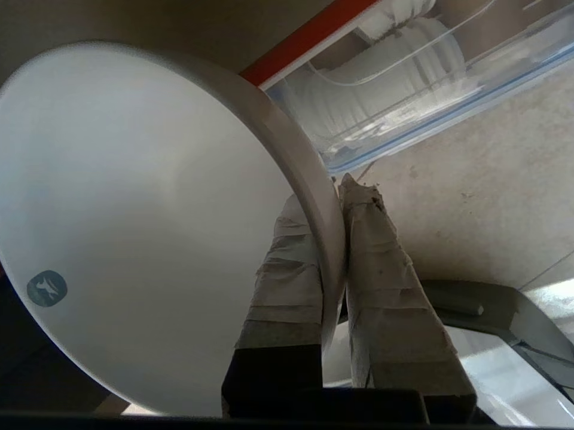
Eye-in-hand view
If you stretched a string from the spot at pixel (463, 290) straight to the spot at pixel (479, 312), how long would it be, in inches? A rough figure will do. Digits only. 3
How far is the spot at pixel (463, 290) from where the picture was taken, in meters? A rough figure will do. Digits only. 0.55
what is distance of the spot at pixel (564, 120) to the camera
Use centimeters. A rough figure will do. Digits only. 53
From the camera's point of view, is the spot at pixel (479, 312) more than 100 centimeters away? No.
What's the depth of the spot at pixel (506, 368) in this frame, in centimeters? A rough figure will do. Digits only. 46
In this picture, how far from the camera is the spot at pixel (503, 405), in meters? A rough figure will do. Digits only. 0.47
